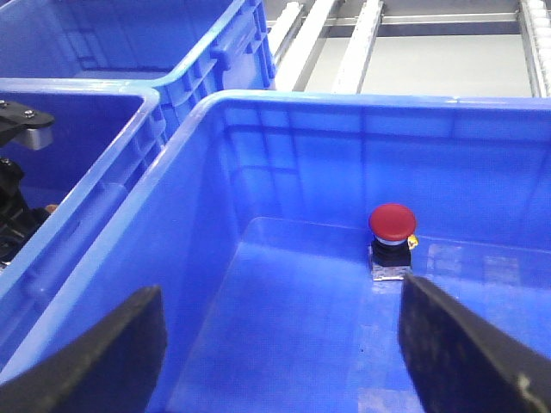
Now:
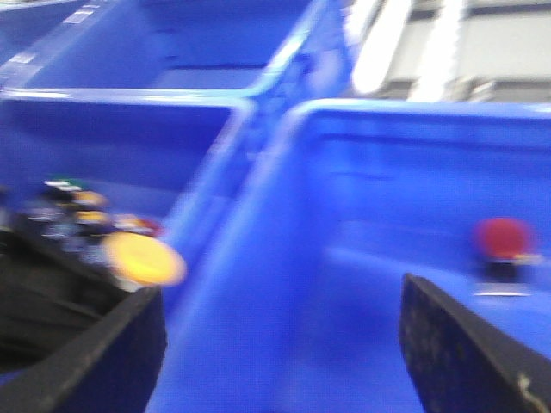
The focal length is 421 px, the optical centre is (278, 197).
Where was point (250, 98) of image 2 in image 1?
[157, 89]
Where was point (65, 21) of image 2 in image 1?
out of view
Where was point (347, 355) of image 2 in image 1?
[252, 345]
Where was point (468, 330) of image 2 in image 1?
on the gripper
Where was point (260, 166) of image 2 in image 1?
[163, 150]
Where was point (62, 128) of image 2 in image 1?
out of view
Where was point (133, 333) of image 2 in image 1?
on the gripper
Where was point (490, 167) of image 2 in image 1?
[381, 159]
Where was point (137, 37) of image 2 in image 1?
[45, 35]
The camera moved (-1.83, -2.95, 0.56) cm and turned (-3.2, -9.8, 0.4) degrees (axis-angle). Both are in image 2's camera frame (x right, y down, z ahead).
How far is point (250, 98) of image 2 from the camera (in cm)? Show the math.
In image 1: (157, 89)
Lens distortion: small
With the camera's turn undone = (157, 89) rotated by (3.2, 9.8, -0.4) degrees = (230, 68)
Parallax in y = 68 - 98 = -30 px
Pixels from centre = 68 - 197 = -129 px
Depth = (focal length * move down - pixels from centre * move ahead) / parallax = (421 * (-2.95) - (-129) * 0.56) / (-30) = (-1241.95 - (-72.24)) / (-30) = -1169.71 / (-30) = 39.0 cm
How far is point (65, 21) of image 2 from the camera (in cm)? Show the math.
In image 1: out of view, so can't triangulate
Depth ~ 73.9 cm
